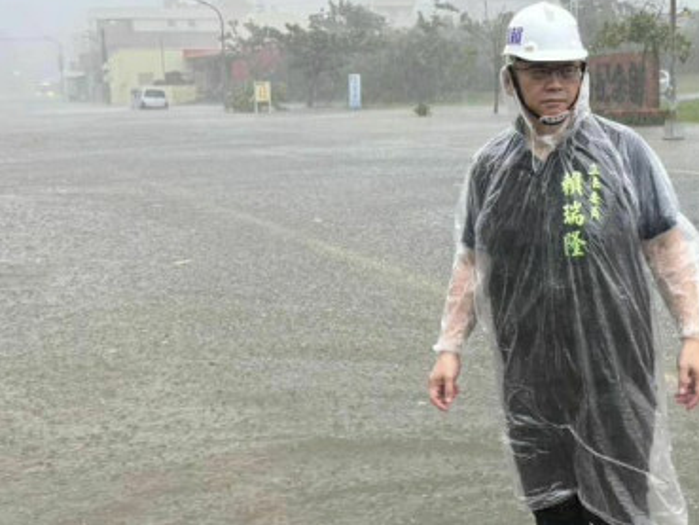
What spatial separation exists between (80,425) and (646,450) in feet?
9.39

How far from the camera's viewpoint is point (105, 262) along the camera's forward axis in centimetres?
959

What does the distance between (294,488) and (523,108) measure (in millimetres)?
1921

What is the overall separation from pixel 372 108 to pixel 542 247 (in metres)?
53.2

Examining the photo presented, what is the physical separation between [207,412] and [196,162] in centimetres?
1685

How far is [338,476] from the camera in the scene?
13.9 ft

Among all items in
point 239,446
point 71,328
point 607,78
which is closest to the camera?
point 239,446

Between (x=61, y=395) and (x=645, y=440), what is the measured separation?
3.39 m

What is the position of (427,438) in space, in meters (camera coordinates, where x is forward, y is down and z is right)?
(4.60, 0.69, 0.31)

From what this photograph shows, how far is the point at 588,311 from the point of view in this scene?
2750 millimetres

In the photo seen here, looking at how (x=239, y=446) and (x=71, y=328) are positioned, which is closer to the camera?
(x=239, y=446)

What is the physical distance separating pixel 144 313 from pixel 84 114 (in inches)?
2215

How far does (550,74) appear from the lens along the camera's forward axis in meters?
2.67

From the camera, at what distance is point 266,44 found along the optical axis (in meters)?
75.0

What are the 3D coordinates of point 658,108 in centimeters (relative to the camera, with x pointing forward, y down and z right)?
(3096, -424, 856)

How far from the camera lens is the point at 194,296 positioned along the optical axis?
26.1 feet

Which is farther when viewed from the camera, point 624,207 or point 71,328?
point 71,328

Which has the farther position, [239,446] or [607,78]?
[607,78]

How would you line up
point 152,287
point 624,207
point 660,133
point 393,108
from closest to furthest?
1. point 624,207
2. point 152,287
3. point 660,133
4. point 393,108

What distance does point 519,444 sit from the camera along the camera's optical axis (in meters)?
2.90

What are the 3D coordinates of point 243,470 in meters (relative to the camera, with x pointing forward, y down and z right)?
(4.35, 0.76, -0.39)

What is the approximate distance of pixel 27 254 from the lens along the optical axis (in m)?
10.2

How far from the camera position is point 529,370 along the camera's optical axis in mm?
2842
